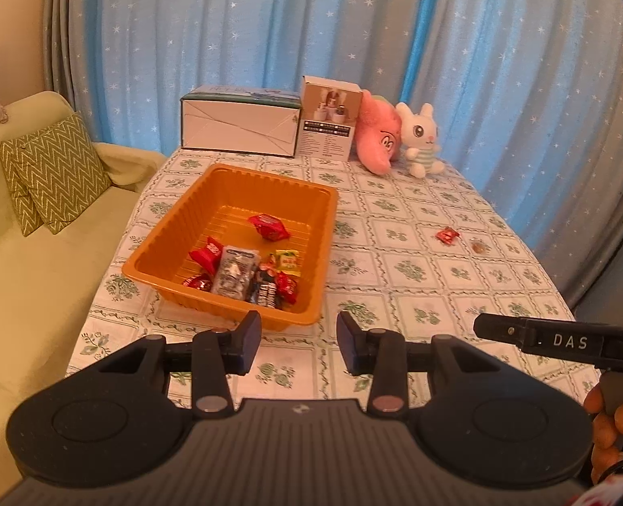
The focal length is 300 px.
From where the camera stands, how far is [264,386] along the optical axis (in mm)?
280

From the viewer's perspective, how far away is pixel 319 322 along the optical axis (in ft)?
1.154

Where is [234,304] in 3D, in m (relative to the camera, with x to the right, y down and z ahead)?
(-0.071, 0.048, 0.271)

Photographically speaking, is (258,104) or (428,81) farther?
(428,81)

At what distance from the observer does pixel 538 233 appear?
1055mm

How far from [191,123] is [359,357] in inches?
25.92

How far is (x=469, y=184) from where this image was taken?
76.7 cm

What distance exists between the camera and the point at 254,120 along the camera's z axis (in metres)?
0.609

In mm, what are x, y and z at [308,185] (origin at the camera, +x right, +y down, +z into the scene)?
(-4, -106, 466)

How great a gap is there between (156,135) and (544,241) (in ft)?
5.760

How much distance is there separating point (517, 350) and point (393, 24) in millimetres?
832

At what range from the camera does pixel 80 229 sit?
2.700ft

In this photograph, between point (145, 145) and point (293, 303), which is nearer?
point (293, 303)

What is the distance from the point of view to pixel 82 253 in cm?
75.7

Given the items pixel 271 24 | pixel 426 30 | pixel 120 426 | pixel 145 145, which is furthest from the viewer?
pixel 145 145

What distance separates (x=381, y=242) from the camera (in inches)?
19.35

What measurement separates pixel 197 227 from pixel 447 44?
0.835 metres

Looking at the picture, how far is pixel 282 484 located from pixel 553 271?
4.914ft

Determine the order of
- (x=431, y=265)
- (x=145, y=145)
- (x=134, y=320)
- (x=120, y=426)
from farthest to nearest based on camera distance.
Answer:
1. (x=145, y=145)
2. (x=431, y=265)
3. (x=134, y=320)
4. (x=120, y=426)

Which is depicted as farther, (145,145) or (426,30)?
(145,145)

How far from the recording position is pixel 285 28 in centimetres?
77.4

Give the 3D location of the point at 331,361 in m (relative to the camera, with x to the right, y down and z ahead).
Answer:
(0.023, 0.119, 0.315)

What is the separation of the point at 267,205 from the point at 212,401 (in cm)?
44.0
